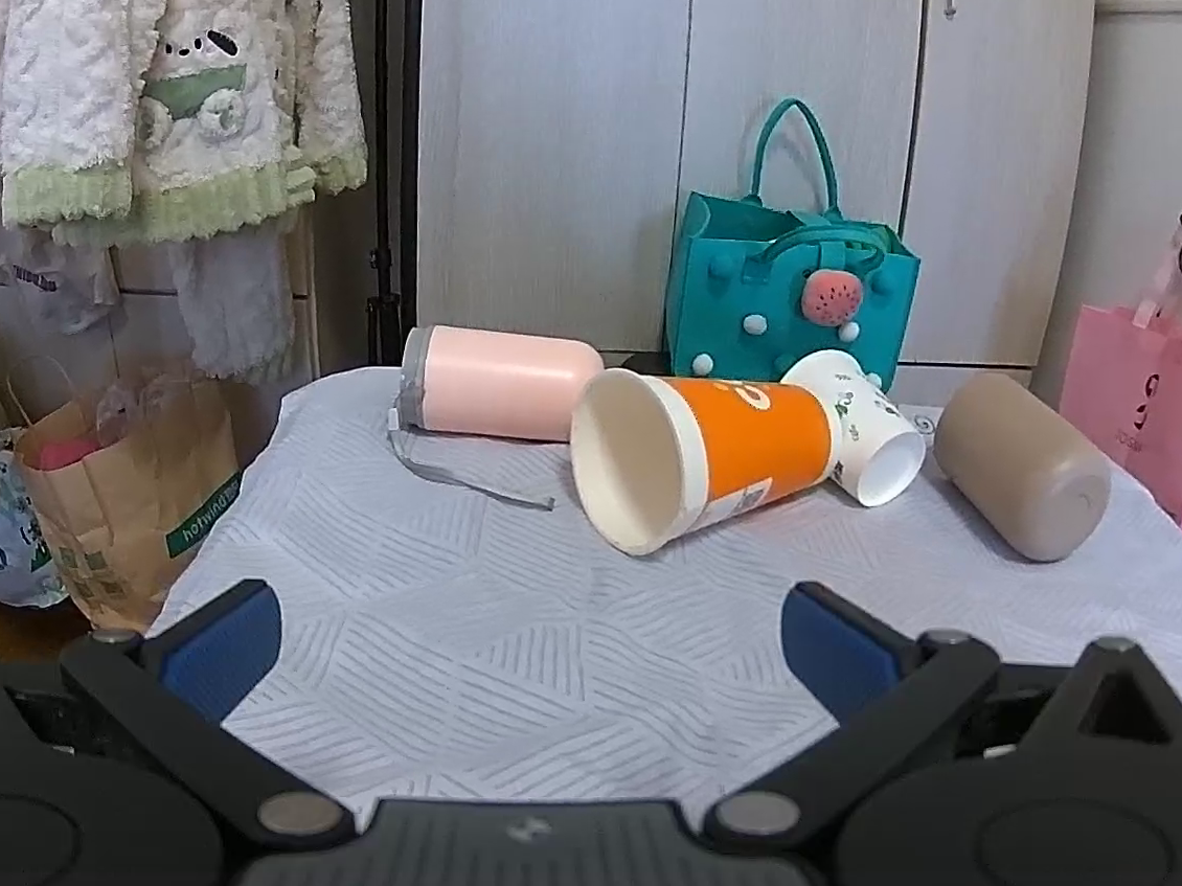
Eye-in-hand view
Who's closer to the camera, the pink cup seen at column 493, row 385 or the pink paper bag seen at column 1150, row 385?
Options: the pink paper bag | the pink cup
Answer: the pink cup
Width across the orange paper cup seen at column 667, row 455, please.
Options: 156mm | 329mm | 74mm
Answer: 74mm
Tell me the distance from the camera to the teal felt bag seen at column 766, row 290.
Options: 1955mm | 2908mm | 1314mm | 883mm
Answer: 883mm
